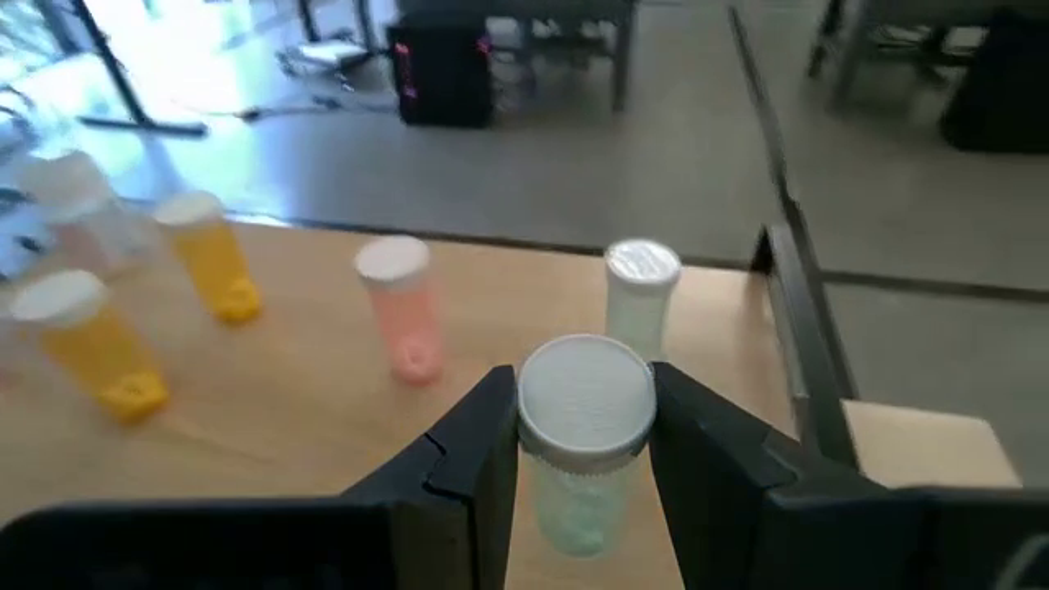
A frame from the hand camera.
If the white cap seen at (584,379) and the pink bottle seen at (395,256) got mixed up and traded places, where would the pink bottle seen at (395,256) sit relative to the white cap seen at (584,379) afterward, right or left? right
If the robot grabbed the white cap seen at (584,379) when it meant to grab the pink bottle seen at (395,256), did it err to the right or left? right
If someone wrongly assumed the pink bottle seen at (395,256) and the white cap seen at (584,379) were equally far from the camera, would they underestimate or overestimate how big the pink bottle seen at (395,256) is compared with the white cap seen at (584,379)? underestimate
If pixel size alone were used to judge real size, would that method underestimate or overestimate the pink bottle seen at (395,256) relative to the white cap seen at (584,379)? underestimate
